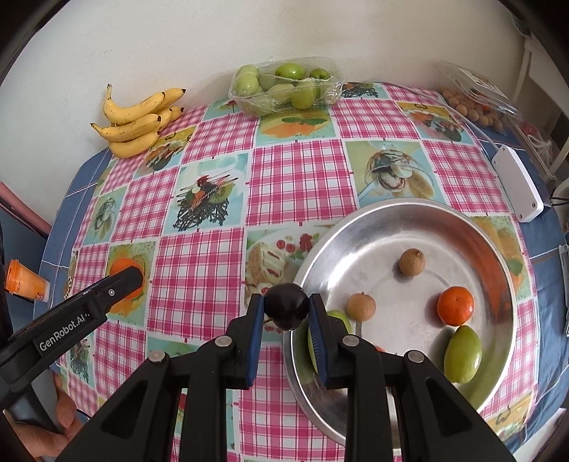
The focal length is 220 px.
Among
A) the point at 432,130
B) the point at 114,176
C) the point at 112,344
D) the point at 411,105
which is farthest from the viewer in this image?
the point at 114,176

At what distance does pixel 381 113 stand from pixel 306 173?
0.186m

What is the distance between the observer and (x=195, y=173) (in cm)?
29.0

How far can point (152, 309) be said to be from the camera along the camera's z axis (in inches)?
8.64

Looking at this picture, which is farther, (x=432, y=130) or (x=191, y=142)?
(x=191, y=142)

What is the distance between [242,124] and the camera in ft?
1.061

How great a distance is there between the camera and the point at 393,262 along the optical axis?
0.191 meters

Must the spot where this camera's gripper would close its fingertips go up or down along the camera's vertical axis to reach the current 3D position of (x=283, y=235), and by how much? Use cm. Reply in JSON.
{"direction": "up", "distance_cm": 4.6}

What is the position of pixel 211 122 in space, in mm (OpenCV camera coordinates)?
(-136, -229, 350)

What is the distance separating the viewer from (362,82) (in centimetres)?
32.8

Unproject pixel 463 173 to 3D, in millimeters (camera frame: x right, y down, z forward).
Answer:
(248, -97, 213)

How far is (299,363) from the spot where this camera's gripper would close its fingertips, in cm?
5.9

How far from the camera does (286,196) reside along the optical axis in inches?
9.69

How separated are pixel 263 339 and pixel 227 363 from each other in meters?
0.125

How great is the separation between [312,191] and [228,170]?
122 mm

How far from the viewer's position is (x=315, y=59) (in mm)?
300

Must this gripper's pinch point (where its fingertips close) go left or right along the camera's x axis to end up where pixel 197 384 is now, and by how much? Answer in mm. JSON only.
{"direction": "left", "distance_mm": 29}

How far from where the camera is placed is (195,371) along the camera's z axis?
6.1cm

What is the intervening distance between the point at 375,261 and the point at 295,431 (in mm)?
180

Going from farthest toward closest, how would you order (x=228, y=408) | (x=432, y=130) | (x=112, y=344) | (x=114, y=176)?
(x=114, y=176) > (x=432, y=130) > (x=112, y=344) > (x=228, y=408)

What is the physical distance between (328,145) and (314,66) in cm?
20.2

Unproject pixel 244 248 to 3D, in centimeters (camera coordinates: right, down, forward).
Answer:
(-4.2, 0.4, 22.8)

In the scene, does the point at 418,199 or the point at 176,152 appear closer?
the point at 418,199

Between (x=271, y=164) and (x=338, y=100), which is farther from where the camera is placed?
(x=338, y=100)

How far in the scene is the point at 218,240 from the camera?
238 mm

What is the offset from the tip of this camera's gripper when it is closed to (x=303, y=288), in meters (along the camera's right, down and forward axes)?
(0.015, -0.002, 0.042)

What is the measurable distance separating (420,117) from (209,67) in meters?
0.410
